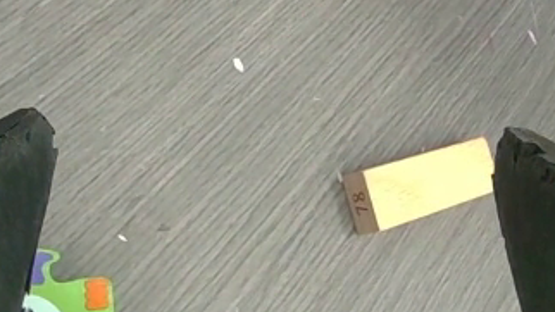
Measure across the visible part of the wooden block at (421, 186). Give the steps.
Real span ~ 2.4 cm
Edges: (413, 157), (429, 213)
Span in pixels = sqrt((429 - 413)**2 + (213 - 157)**2) = 58 px
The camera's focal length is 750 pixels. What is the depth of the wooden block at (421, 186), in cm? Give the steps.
Depth = focal length * real span / span in pixels = 750 * 2.4 / 58 = 31.0 cm
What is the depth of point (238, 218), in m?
0.27
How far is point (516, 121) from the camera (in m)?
0.37
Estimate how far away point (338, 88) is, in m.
0.32
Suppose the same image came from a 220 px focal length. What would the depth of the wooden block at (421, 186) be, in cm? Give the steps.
Depth = focal length * real span / span in pixels = 220 * 2.4 / 58 = 9.1 cm
